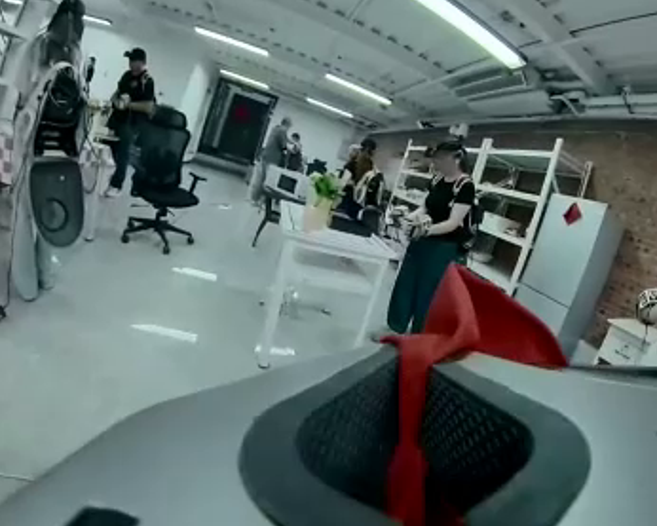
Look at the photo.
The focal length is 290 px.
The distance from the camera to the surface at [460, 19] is 1.40 metres.
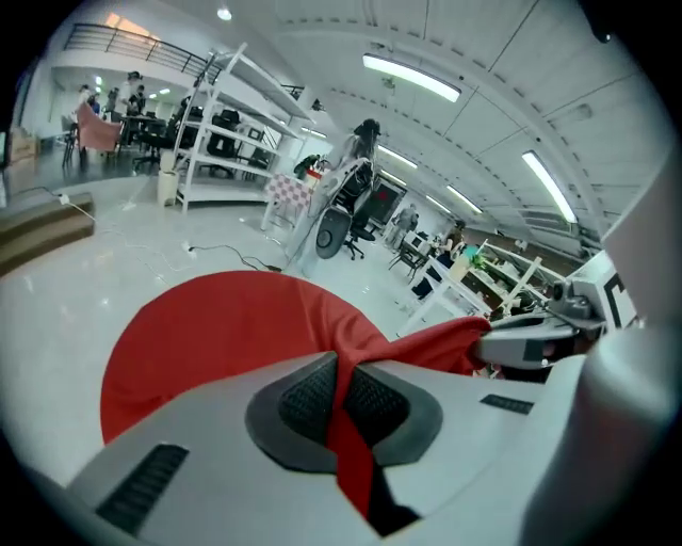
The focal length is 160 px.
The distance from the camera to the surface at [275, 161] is 2.61 metres.
